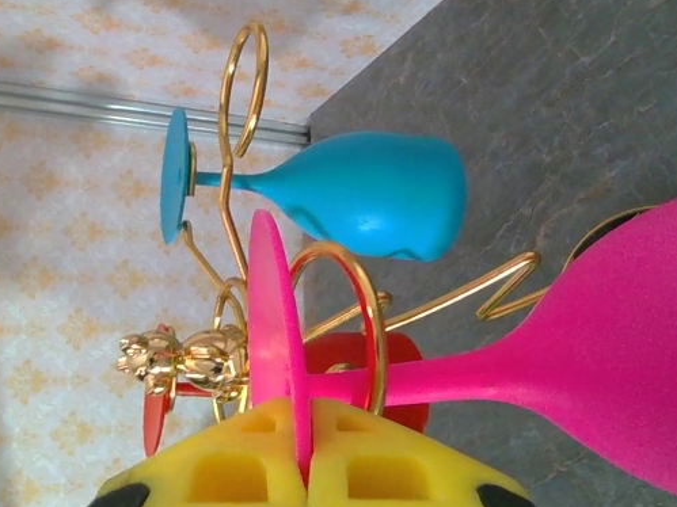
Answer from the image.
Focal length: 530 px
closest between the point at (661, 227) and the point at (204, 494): point at (204, 494)
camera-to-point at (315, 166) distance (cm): 30
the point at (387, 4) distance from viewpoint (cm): 58
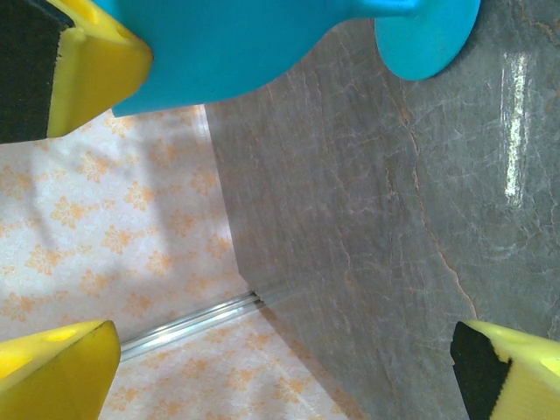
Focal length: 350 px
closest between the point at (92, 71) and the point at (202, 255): point at (92, 71)
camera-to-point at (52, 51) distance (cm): 8
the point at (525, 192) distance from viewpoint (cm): 17
